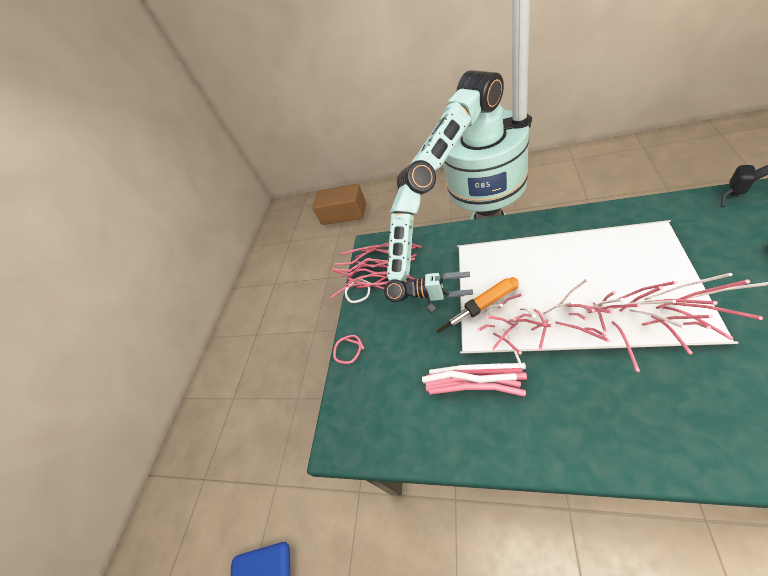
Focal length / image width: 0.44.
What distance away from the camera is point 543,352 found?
3.493 ft

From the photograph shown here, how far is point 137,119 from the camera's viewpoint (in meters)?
2.172

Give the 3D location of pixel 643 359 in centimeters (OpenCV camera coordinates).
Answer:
(71.6, 19.7, 97.6)

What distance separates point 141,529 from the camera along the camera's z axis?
1.855 metres

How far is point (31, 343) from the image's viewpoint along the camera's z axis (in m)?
1.577

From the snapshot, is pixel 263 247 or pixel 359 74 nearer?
pixel 359 74

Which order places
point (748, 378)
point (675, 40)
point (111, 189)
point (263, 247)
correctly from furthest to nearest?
point (263, 247) → point (675, 40) → point (111, 189) → point (748, 378)

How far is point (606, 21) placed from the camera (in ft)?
6.926

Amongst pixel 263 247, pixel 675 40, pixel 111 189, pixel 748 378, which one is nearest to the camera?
pixel 748 378

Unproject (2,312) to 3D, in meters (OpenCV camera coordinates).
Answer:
(-1.610, 0.103, 1.492)

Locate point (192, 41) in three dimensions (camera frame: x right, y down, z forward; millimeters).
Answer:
(-1314, -1692, 2428)

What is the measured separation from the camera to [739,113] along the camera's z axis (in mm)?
2439

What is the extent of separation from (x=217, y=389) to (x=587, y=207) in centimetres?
227.2

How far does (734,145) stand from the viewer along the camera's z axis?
2286 millimetres

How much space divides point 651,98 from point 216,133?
3.196 m

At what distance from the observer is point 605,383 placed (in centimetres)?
96.6

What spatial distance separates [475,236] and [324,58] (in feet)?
6.126

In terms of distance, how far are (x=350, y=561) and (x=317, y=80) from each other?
9.448 feet

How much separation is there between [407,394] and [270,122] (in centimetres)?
260.1

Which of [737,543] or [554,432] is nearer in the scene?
[554,432]

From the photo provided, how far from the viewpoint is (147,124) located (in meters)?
2.236

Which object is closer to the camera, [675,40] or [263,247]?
[675,40]

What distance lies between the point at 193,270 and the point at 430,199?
183.2cm
